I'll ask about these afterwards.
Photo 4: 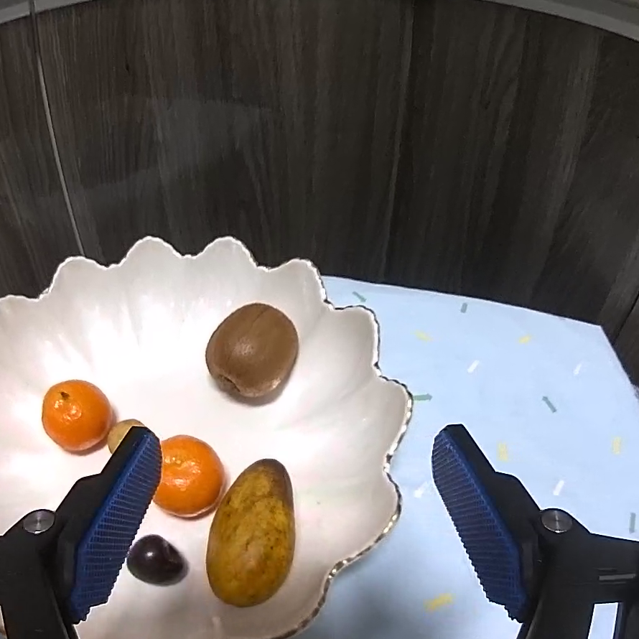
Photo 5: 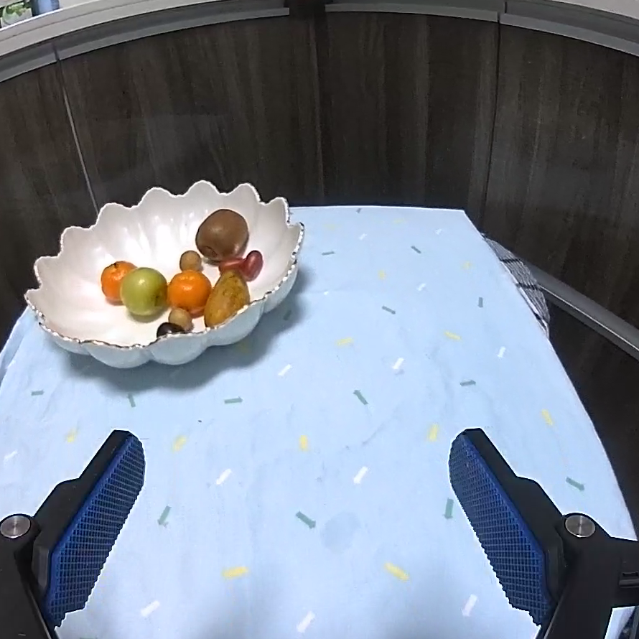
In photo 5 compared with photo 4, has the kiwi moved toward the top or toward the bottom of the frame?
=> Toward the top.
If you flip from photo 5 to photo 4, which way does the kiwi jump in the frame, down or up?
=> Down.
